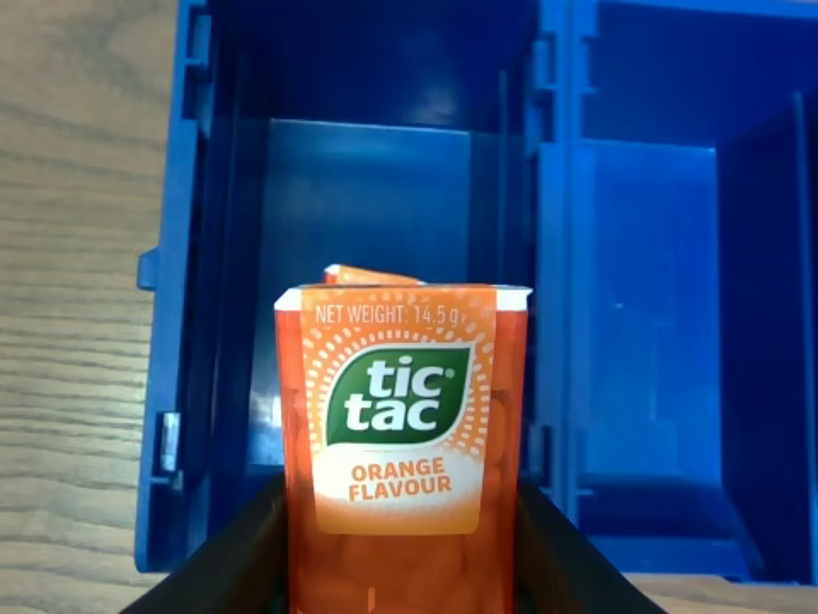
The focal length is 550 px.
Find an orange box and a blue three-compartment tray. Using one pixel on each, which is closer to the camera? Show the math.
Orange box: pixel (399, 355), depth ≈ 8.1 cm
Blue three-compartment tray: pixel (658, 159), depth ≈ 22.4 cm
Compare the depths: 8.1 < 22.4
Closer: orange box
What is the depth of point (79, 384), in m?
0.20
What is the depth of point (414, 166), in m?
0.22
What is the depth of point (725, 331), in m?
0.21
